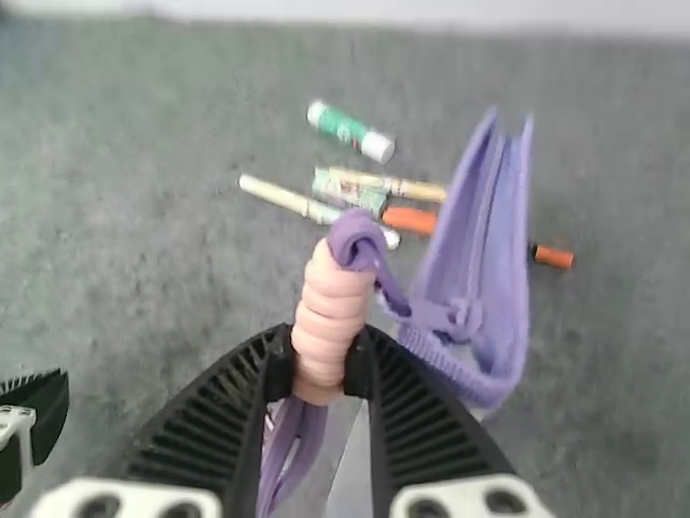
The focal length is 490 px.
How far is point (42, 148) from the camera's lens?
18.90 inches

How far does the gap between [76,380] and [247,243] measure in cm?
15.7

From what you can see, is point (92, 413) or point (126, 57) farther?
point (126, 57)

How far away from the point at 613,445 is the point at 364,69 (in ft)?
1.17

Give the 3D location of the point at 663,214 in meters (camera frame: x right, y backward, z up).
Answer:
(0.228, -0.346, 0.028)

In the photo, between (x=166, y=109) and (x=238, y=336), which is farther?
(x=166, y=109)

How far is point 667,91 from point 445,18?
0.20 metres

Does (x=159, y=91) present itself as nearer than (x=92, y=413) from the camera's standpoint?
No

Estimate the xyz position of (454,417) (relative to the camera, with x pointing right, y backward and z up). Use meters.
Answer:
(0.022, -0.095, -0.031)

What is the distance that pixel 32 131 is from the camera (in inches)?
19.44

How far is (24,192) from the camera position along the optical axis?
0.46 meters

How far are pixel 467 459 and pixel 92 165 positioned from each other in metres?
0.47

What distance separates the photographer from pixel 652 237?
0.34 m

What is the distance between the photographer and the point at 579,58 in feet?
1.38

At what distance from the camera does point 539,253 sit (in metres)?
0.34

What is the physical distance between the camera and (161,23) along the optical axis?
1.737ft

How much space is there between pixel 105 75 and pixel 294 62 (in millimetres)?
204

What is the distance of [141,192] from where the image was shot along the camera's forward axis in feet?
1.42

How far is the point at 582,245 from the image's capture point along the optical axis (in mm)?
345

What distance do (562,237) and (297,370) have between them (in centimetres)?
28.5

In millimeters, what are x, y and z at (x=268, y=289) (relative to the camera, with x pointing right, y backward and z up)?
(-53, -366, -27)
